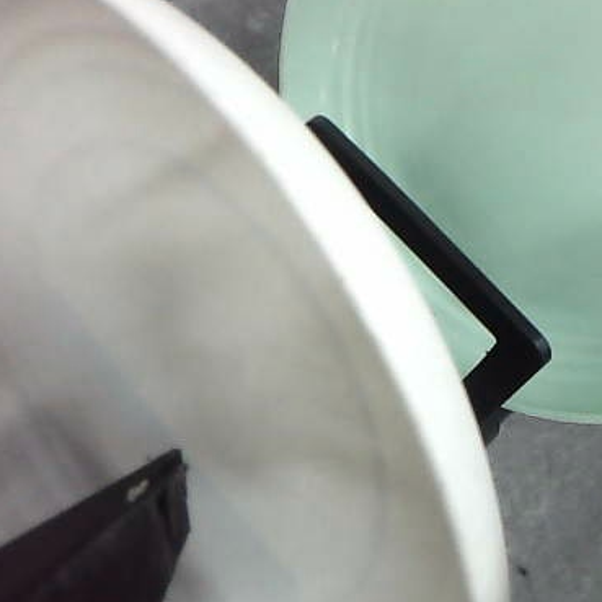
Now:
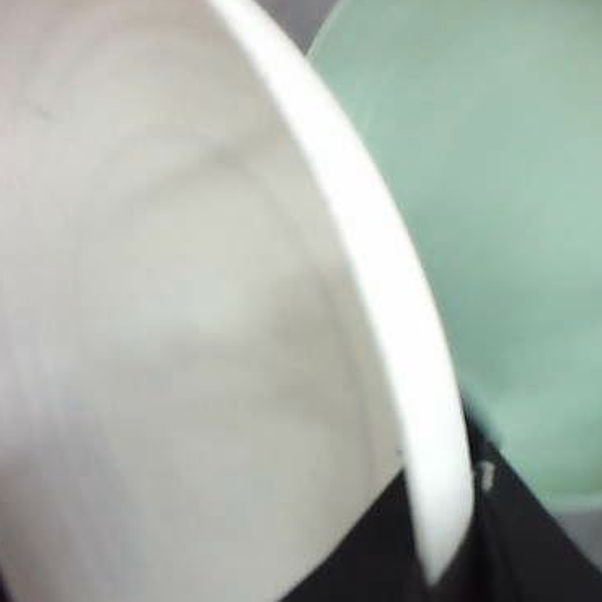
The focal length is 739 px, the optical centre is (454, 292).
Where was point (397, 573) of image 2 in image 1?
on the gripper
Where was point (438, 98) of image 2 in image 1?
out of view
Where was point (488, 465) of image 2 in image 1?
on the gripper
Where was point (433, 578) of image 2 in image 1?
on the gripper
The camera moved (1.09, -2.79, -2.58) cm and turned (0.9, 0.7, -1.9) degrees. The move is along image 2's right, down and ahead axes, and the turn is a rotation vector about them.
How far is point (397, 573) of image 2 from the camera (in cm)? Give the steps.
Same point in image 1: it moves with the camera, so can't triangulate
Depth ≈ 8.5 cm
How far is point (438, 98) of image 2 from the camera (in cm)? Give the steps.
Same point in image 1: out of view, so can't triangulate
Depth ≈ 27.7 cm
